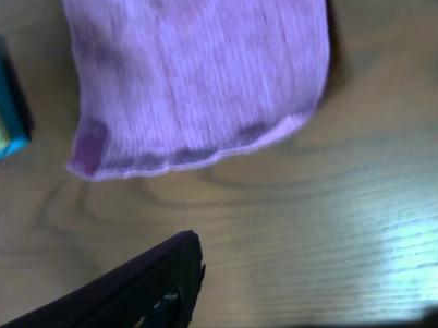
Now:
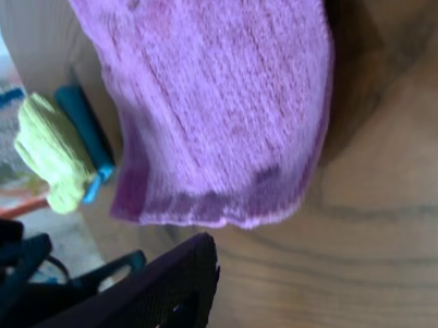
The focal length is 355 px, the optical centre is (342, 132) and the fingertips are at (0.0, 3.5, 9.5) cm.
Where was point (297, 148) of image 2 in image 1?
[287, 108]
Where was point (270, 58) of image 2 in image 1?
[278, 55]
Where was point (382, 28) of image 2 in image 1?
[352, 50]
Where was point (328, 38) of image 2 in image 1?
[325, 48]
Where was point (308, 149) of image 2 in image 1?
[300, 108]
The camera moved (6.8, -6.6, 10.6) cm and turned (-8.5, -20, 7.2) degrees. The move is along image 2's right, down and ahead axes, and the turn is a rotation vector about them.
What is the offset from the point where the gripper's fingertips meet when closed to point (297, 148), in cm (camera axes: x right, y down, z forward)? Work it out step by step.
Same point in image 1: (287, 108)
Lens distortion: small
With the camera's turn undone = (287, 108) rotated by (8.5, 20, -7.2) degrees = (406, 53)
Shift in x = 406 - 297 = 109 px
Pixels from centre = 406 - 342 = 64 px
Depth = (focal length * move right - pixels from centre * move ahead) / shift = (355 * 6.8 - 64 * 10.6) / 109 = (2414 - 678.4) / 109 = 1735.6 / 109 = 15.9 cm
Right of the camera = (x - centre x) * depth / focal length = (297 - 342) * 15.9 / 355 = -2.0 cm
Down from the camera = (y - centre y) * depth / focal length = (148 - 132) * 15.9 / 355 = 0.7 cm
Offset = (right, down, depth) - fingertips = (-2.0, 0.7, 15.9) - (0.0, 3.5, 9.5) = (-2.0, -2.8, 6.4) cm
Is that point where the fingertips would close? no
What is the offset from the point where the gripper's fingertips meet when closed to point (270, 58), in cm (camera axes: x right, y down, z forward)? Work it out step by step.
Same point in image 1: (278, 55)
Lens distortion: small
With the camera's turn undone = (278, 55) rotated by (8.5, 20, -7.2) degrees = (390, -1)
Shift in x = 390 - 270 = 120 px
Pixels from centre = 390 - 342 = 48 px
Depth = (focal length * move right - pixels from centre * move ahead) / shift = (355 * 6.8 - 48 * 10.6) / 120 = (2414 - 508.8) / 120 = 1905.2 / 120 = 15.9 cm
Right of the camera = (x - centre x) * depth / focal length = (270 - 342) * 15.9 / 355 = -3.2 cm
Down from the camera = (y - centre y) * depth / focal length = (58 - 132) * 15.9 / 355 = -3.3 cm
Offset = (right, down, depth) - fingertips = (-3.2, -3.3, 15.9) - (0.0, 3.5, 9.5) = (-3.2, -6.8, 6.4) cm
Is that point where the fingertips would close? no
